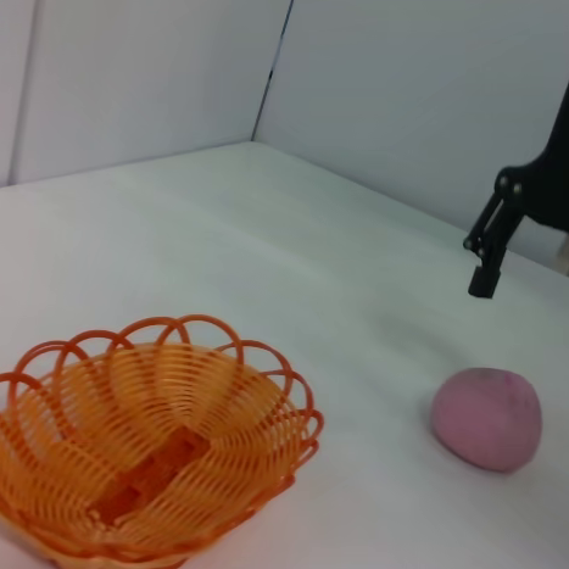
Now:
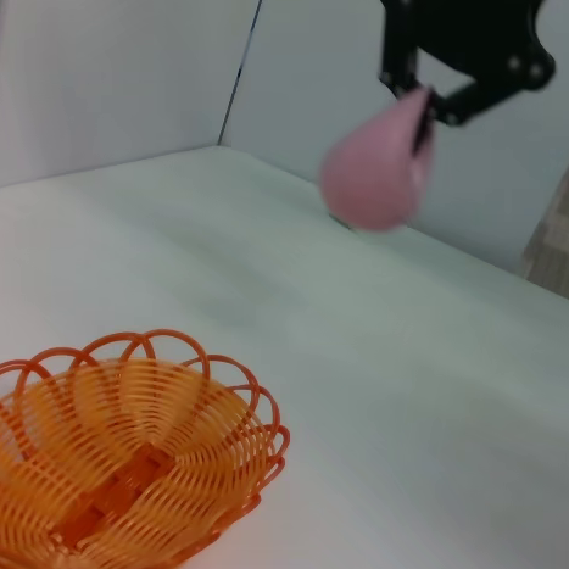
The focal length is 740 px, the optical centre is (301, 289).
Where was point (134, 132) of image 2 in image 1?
[169, 127]
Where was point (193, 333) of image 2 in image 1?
[226, 319]
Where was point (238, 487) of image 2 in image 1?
[272, 470]
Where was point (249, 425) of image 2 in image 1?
[282, 410]
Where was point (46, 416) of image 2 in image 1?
[84, 396]
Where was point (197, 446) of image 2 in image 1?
[232, 430]
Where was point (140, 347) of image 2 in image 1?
[175, 332]
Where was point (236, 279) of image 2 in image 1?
[270, 270]
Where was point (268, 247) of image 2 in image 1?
[301, 240]
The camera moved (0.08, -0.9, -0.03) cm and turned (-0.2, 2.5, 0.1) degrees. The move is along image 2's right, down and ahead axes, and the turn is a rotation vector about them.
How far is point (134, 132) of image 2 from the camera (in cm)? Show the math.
Same point in image 1: (169, 127)
Lens distortion: small
With the camera's turn undone = (169, 127) rotated by (0.2, -2.5, -0.1) degrees = (135, 123)
Shift in y = 123 - 132 = -9 px, too small to triangulate
Estimated depth ≈ 73.3 cm
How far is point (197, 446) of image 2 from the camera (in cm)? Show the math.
Same point in image 1: (232, 430)
Lens distortion: small
With the camera's turn undone = (232, 430) rotated by (0.2, -2.5, -0.1) degrees = (200, 428)
Shift in y = 428 - 446 = -18 px
Pixels from centre = 428 - 289 = 139 px
Depth = (focal length * move down - pixels from centre * move ahead) / shift = (740 * (-0.9) - 139 * (-0.03)) / (-18) = (-666 - (-4.17)) / (-18) = -661.83 / (-18) = 36.8 cm
